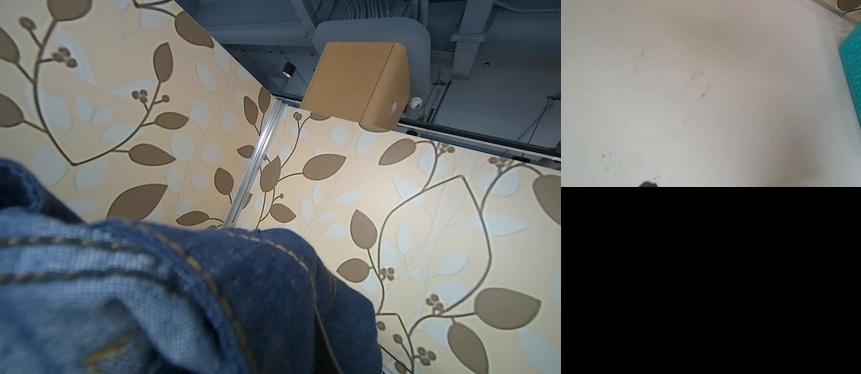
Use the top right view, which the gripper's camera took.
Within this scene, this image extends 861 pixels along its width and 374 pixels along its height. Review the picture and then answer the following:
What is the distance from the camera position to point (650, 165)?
12.34 inches

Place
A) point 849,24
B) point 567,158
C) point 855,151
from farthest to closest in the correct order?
point 849,24 → point 855,151 → point 567,158

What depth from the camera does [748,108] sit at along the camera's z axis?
36.4 cm

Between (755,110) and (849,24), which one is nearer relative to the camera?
(755,110)

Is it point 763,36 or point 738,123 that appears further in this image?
point 763,36

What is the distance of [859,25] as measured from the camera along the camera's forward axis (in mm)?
385

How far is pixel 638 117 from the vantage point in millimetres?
322

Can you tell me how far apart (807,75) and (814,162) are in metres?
0.149

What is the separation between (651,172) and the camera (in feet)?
1.024

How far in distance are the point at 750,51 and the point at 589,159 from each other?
0.815ft

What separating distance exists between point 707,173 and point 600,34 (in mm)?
216

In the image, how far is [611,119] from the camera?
314mm

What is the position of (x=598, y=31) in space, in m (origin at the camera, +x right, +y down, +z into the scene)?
(-0.135, -0.076, 0.333)

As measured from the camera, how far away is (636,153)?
0.313 meters

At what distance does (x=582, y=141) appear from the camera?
0.995ft

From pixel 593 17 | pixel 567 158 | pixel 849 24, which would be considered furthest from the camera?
pixel 849 24

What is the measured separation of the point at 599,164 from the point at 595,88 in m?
0.080

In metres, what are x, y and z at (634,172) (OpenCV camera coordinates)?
(-0.080, 0.082, 0.308)

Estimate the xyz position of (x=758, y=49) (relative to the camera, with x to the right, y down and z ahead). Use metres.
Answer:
(0.084, -0.073, 0.394)

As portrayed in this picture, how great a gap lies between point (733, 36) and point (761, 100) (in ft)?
0.368

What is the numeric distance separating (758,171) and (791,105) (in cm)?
11.9

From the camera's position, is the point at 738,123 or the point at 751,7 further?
the point at 751,7

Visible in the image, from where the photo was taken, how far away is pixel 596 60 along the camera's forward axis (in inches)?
12.77
